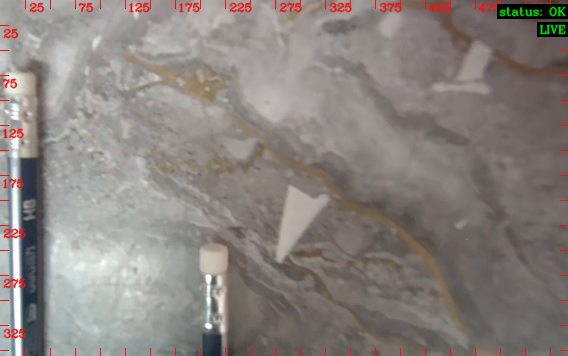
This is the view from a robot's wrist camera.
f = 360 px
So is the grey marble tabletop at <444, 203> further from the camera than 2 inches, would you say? Yes
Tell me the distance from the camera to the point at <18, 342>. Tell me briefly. That's 3.4 inches.
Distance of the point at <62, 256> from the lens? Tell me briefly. That's 3.5 inches.
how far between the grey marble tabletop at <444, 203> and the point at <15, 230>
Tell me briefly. The distance is about 4.2 inches.
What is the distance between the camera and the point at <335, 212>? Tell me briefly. It's about 3.6 inches away.
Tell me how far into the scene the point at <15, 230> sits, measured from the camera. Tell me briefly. Depth: 3.2 inches.
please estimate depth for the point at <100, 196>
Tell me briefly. Approximately 3.4 inches.
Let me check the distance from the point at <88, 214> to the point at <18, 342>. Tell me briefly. I get 1.6 inches.
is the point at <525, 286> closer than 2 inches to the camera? No
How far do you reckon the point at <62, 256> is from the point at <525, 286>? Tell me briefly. They're about 4.6 inches apart.
